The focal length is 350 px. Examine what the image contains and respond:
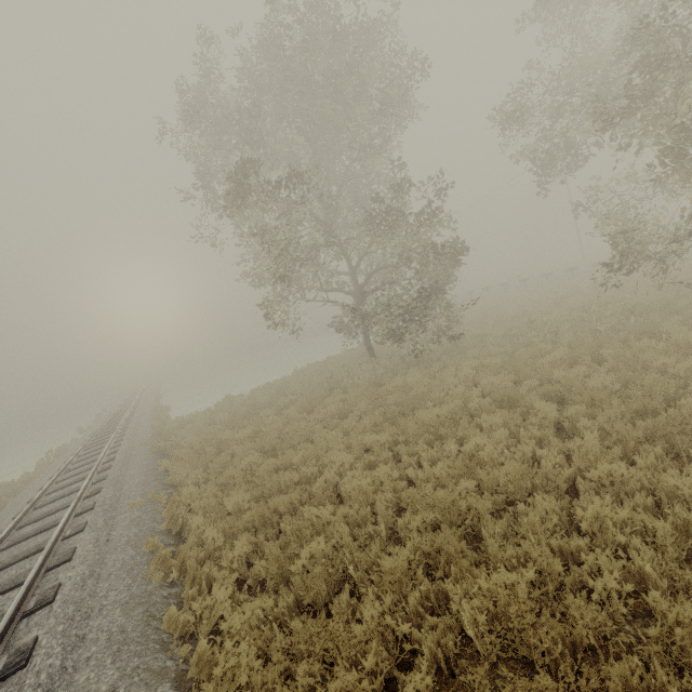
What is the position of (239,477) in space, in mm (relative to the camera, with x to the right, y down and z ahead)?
(-2708, 3340, 8797)

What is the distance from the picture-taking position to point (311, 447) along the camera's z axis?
8.96m

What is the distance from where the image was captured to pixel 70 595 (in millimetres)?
5766

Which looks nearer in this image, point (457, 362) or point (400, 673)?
point (400, 673)

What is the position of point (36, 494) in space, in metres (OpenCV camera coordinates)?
(-11.36, 5.45, 12.69)

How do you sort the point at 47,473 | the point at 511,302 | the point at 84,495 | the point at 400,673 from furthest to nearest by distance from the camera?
the point at 511,302 → the point at 47,473 → the point at 84,495 → the point at 400,673

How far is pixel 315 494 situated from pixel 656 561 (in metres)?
5.30

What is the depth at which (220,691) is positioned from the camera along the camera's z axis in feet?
12.6

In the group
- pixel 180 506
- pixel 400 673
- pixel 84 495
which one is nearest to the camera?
pixel 400 673

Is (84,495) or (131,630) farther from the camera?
(84,495)

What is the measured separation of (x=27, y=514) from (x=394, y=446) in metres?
11.2

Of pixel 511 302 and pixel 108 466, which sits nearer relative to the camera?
pixel 108 466

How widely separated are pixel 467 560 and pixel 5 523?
13.6m

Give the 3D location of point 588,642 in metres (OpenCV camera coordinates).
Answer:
(2.17, 2.66, 3.10)

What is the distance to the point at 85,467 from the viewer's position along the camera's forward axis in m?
14.1

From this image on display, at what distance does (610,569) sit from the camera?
11.7 feet

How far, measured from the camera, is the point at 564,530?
14.3ft

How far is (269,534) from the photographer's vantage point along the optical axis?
652cm

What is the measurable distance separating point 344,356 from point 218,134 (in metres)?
13.9

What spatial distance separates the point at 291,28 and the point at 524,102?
1076 centimetres

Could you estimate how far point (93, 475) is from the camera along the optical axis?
40.8ft

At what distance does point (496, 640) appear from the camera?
12.1 feet
